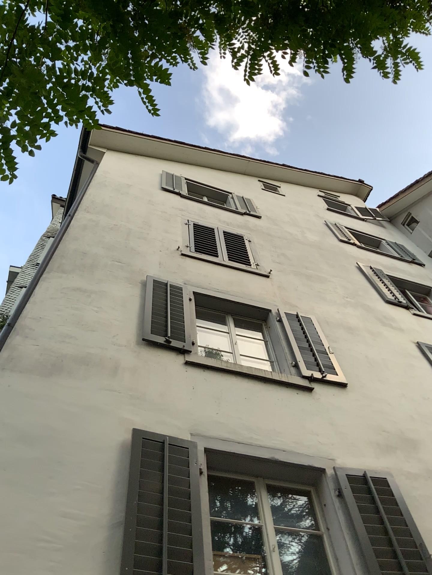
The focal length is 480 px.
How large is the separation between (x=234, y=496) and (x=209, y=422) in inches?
25.4

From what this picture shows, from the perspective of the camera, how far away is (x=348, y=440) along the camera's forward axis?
4.52 meters

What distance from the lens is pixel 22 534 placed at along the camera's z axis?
2.88 metres

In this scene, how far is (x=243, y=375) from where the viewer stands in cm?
491

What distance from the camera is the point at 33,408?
3688 millimetres

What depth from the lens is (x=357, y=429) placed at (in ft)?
15.5

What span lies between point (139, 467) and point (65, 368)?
46.6 inches

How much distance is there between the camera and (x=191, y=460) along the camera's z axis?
12.0 feet

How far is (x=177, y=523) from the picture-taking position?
318 centimetres

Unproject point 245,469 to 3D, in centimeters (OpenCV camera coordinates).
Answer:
(24, 153, 401)

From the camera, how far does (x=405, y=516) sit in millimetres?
3920

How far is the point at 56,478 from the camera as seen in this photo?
10.7ft

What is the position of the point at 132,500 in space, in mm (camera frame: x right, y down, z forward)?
(-568, 1451, 3250)

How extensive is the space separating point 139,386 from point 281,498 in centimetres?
157

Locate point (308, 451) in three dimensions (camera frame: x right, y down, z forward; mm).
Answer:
(800, 1448, 4215)
